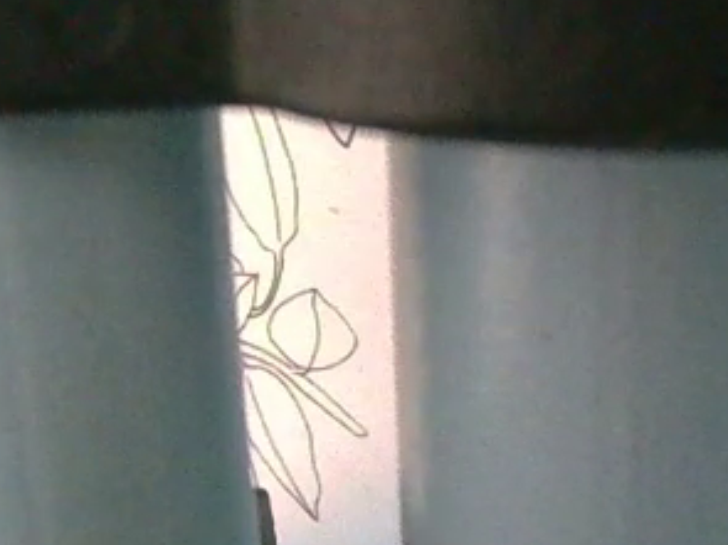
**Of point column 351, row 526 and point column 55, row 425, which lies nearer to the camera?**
point column 55, row 425

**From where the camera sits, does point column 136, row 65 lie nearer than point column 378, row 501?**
Yes.

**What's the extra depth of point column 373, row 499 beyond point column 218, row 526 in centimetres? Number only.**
5.1

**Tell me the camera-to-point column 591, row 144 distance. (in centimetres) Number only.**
4.7

